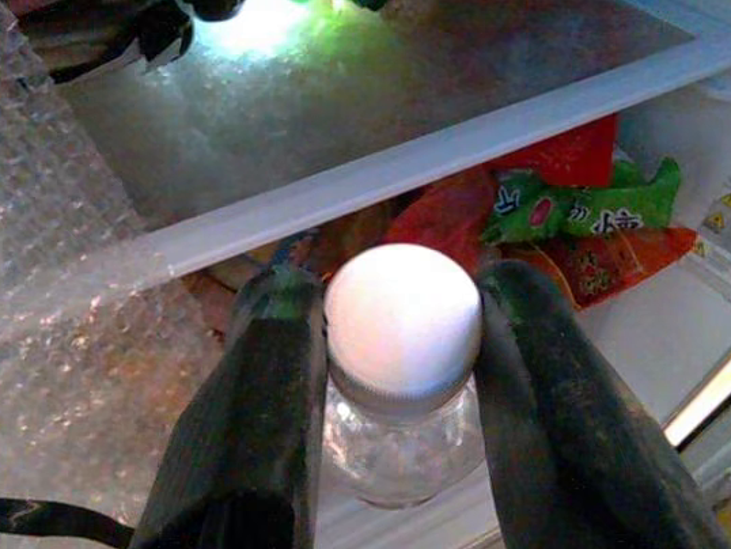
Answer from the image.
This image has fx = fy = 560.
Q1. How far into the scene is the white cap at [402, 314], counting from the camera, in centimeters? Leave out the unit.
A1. 8.7

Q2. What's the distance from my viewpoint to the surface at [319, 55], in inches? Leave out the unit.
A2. 17.6

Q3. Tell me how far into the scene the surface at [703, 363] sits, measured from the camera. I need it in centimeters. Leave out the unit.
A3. 57.1

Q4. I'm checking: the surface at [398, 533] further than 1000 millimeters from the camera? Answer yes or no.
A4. No

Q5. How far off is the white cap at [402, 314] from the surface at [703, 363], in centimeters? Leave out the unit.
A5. 60.0

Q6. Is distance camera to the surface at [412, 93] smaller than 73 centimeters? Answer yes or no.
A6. Yes

